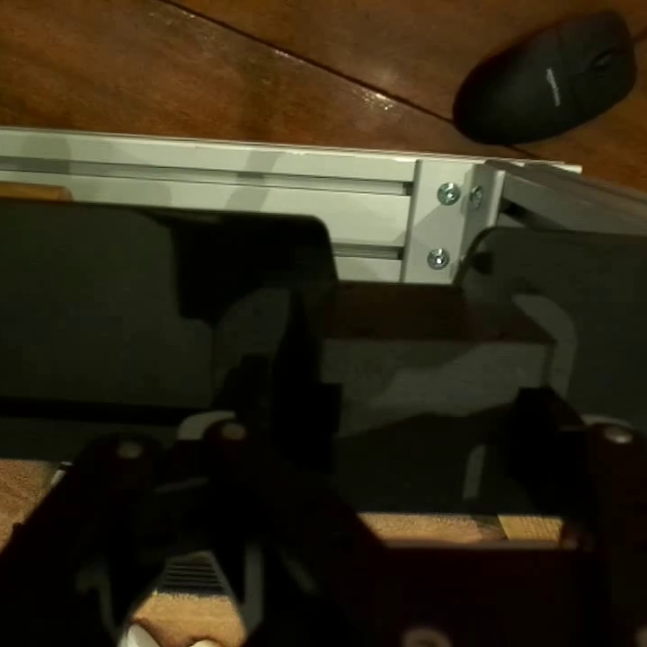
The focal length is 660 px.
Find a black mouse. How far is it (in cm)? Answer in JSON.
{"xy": [545, 86], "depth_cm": 39.1}
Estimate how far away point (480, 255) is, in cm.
18.4
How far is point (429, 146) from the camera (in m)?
0.433
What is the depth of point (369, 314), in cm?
15.9
